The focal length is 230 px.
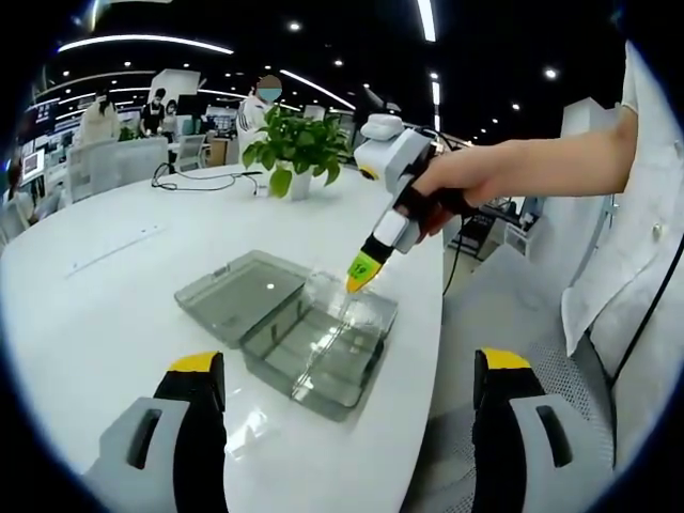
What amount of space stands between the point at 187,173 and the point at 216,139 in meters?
3.846

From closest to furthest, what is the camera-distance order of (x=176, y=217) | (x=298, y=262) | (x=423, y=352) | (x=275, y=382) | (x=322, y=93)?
(x=275, y=382), (x=423, y=352), (x=298, y=262), (x=176, y=217), (x=322, y=93)

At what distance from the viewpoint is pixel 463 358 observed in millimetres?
242

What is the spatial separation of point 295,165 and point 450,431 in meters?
0.691

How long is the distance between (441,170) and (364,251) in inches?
4.29

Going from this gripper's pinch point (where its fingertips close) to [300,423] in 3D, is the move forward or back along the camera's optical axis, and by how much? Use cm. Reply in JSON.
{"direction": "forward", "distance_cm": 4.0}

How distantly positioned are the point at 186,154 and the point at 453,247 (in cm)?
365.0

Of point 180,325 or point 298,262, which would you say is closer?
point 180,325

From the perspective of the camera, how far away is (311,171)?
70.9 centimetres

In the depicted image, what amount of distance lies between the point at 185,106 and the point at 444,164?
3835 mm

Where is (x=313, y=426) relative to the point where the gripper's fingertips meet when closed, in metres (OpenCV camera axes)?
(-0.033, 0.094, 0.040)

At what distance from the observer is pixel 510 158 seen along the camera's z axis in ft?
0.540

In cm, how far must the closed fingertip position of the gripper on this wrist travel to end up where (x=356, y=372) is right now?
12.5

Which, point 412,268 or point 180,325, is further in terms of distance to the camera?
point 412,268

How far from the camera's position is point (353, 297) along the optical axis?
0.939 feet

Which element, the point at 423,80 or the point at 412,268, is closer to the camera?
the point at 412,268

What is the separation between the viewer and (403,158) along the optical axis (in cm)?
20.5

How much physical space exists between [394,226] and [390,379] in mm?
166

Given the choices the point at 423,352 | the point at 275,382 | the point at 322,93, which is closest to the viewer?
the point at 275,382

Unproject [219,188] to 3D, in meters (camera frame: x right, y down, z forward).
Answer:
(-0.449, -0.233, 0.677)

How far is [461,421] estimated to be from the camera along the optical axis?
0.535 ft

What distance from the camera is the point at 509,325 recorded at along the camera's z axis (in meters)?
0.216

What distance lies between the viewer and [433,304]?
0.365m

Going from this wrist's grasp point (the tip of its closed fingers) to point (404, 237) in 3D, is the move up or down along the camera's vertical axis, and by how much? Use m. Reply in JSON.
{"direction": "up", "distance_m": 0.075}

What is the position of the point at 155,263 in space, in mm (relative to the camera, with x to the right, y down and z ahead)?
(-321, 14, 275)

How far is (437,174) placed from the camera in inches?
7.51

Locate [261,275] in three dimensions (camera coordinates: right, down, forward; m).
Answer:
(-0.119, 0.028, 0.296)
